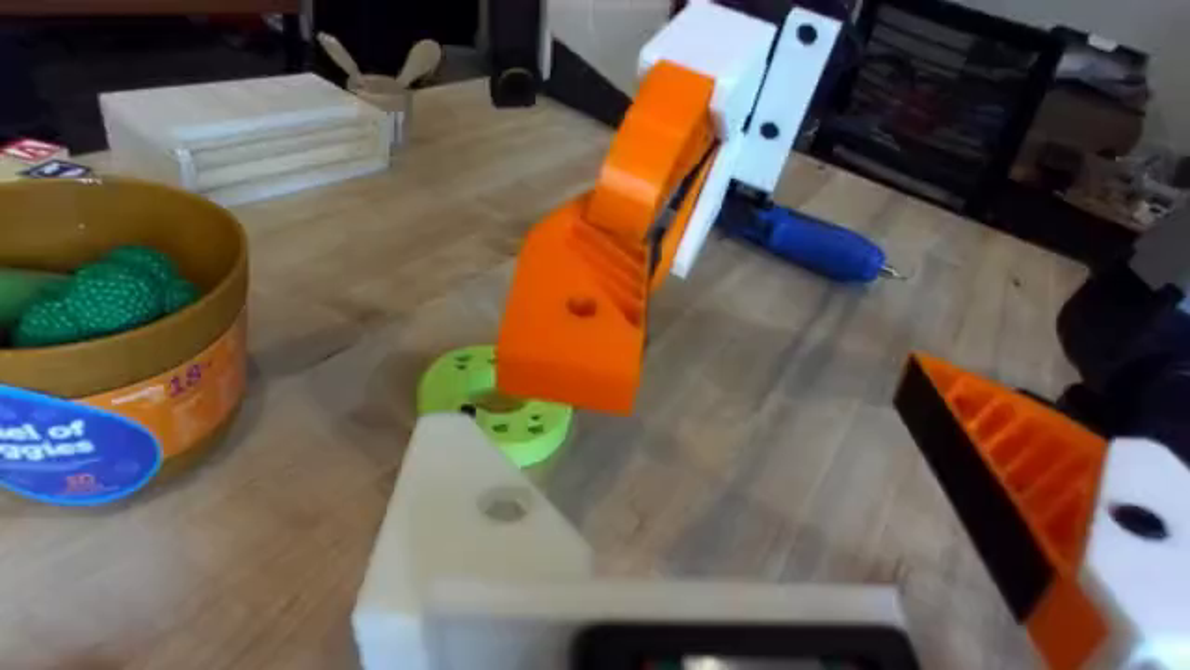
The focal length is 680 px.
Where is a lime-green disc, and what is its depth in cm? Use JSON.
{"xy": [527, 425], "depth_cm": 37.5}
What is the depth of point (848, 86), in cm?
187.8
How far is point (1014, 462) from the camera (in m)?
0.12
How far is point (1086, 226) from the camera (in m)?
1.82
